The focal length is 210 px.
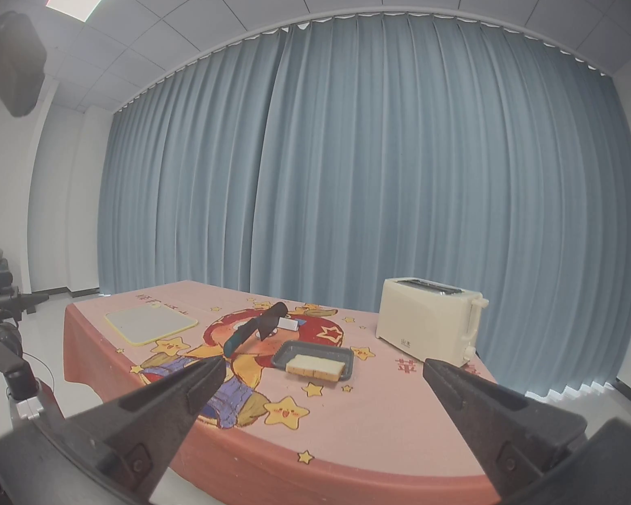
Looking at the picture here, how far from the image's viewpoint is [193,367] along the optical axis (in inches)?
3.03

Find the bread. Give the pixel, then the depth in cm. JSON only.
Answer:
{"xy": [316, 367], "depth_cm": 33.6}

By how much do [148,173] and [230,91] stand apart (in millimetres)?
1228

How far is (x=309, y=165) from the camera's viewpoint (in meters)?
1.301

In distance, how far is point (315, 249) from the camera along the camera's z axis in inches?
50.25

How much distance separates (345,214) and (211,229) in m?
1.031

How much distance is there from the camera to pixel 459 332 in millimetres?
333

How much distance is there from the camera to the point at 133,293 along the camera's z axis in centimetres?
67.2

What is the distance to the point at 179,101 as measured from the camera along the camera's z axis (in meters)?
1.673

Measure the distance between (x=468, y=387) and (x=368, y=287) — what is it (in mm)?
1176

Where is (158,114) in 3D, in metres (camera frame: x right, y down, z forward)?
(-1.768, -1.548, 1.788)

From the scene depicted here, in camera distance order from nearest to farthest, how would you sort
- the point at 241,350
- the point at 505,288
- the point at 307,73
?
the point at 241,350, the point at 505,288, the point at 307,73

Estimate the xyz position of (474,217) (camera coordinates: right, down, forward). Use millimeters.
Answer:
(901, -202, 1003)

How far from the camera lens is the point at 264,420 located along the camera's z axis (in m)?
0.238

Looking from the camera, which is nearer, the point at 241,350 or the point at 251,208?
the point at 241,350

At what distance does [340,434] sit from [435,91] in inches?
64.84

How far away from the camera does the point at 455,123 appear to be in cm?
98.4

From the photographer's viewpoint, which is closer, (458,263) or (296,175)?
(458,263)
